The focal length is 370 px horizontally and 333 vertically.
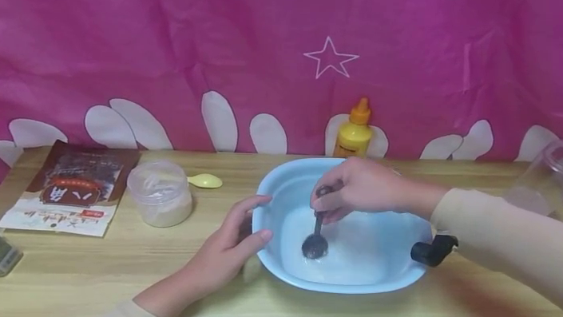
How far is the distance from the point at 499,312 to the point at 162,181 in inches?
22.20

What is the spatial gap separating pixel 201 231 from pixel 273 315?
189 mm

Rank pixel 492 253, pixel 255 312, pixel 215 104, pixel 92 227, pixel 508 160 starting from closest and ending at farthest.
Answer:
1. pixel 492 253
2. pixel 255 312
3. pixel 92 227
4. pixel 215 104
5. pixel 508 160

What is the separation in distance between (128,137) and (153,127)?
0.161 ft

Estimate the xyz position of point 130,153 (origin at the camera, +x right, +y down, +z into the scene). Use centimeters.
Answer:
(-27.8, -0.9, 71.2)

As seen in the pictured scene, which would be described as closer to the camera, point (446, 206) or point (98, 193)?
point (446, 206)

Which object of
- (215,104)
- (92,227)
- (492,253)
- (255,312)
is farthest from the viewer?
(215,104)

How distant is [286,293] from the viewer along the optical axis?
52.4 cm

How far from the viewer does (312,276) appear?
54.0cm

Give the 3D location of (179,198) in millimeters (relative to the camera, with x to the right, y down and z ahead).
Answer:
(-155, 68, 576)

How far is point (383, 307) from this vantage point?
506 millimetres

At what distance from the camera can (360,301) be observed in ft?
1.681

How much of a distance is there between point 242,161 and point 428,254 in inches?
15.96

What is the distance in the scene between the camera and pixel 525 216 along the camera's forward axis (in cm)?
35.2

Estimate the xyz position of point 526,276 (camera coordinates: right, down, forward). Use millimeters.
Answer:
(240, 127, 339)

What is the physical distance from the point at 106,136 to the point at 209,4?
32.4cm

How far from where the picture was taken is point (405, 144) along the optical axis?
696 mm

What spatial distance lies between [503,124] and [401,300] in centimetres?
39.6

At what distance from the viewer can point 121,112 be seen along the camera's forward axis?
2.103ft

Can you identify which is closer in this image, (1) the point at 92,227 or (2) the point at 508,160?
(1) the point at 92,227

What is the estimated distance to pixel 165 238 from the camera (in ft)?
1.906

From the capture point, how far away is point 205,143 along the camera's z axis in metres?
0.699
